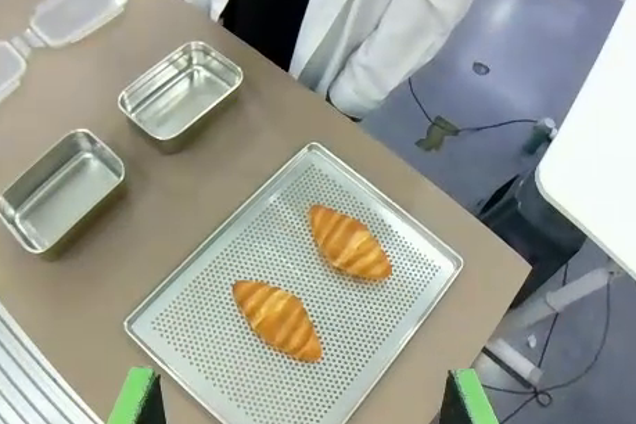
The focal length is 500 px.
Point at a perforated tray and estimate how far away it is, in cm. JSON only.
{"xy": [283, 405], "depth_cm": 63.5}
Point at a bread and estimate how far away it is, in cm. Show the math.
Pixel: (277, 315)
Opposite edges: (237, 282), (321, 355)
Span in the image = √((321 - 237)² + (355 - 282)²) = 111 px
True span ≈ 14.6 cm
Depth = focal length · true span / span in the image = 500 · 14.6 / 111 = 65.8 cm
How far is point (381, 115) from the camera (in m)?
1.956
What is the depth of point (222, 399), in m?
0.627
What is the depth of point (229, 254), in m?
0.708
